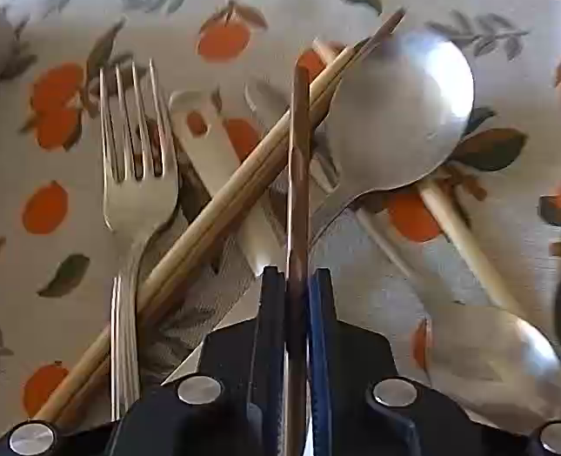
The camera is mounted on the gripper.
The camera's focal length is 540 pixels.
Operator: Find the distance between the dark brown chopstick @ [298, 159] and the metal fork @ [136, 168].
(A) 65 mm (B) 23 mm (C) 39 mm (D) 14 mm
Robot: A
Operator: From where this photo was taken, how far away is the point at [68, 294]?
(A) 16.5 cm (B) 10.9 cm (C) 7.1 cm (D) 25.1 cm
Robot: A
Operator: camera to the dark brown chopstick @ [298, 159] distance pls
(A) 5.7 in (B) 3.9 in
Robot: A
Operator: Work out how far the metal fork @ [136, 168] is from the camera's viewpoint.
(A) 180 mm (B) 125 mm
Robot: A
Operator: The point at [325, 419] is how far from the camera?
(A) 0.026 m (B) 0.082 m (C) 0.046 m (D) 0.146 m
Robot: B
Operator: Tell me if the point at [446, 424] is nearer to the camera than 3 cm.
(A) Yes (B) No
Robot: B
